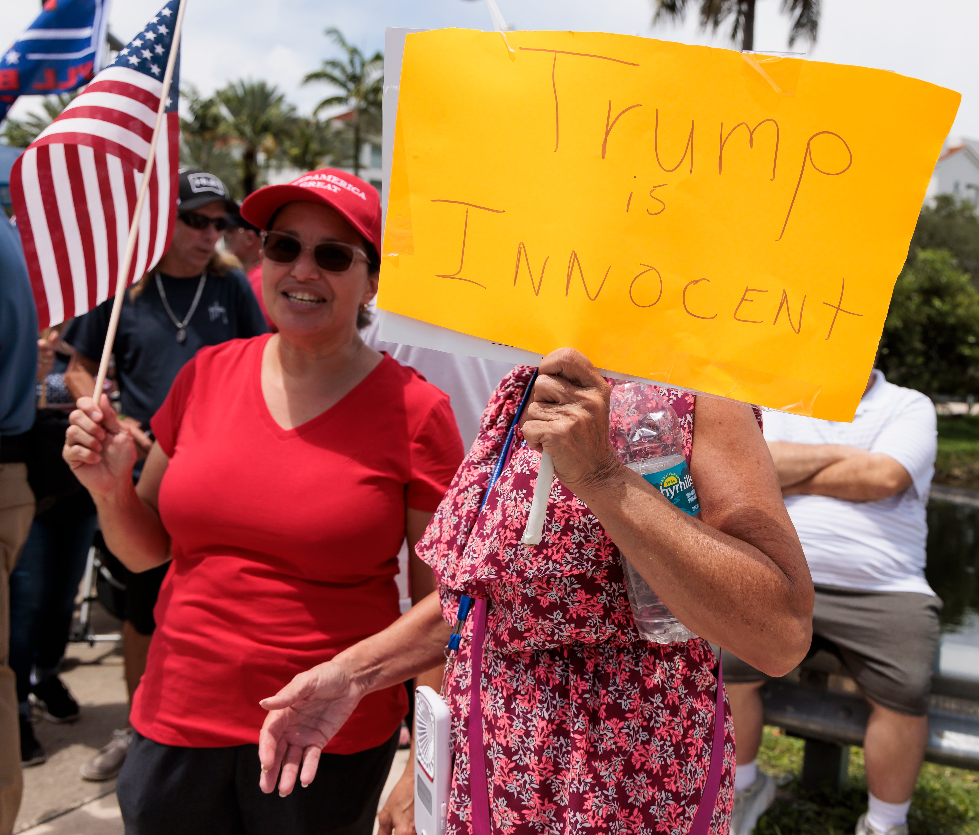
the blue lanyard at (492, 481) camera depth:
1.315 meters.
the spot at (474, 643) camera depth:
1.308 meters.
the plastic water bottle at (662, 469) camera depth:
1.191 meters.
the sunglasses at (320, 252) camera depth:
1.631 meters.
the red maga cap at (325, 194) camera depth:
1.594 meters.
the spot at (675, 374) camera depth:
1.165 meters.
